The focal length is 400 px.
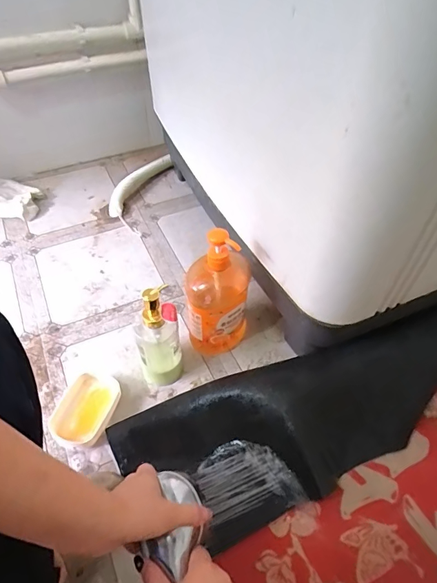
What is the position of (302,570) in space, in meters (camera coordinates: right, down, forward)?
(0.117, 0.385, 0.550)

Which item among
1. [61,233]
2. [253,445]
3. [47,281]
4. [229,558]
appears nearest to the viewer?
[229,558]

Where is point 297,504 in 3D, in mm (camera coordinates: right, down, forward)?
(118, 318, 595)

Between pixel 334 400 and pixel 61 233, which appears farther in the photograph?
pixel 61 233

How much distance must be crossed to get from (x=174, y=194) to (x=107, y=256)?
0.278 metres

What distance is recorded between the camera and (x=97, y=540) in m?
0.325

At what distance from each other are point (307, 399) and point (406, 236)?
0.297 metres

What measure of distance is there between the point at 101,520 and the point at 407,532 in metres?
0.483

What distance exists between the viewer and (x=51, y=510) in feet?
0.978

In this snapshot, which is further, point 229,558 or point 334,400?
point 334,400

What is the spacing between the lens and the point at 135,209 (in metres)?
1.044

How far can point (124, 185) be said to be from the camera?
1078 millimetres

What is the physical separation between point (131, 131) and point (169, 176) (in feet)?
0.627

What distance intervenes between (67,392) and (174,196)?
0.605 meters

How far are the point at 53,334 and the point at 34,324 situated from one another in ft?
0.164

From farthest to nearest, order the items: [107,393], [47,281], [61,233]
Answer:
1. [61,233]
2. [47,281]
3. [107,393]

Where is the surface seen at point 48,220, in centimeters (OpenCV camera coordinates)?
(-44.6, -18.7, 104.5)

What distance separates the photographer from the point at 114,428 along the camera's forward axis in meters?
0.658

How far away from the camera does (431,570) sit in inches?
21.72

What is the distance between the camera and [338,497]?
605mm

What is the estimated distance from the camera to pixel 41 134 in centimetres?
108.1

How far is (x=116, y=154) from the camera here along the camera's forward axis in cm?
120.3

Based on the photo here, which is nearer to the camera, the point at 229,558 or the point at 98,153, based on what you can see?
the point at 229,558
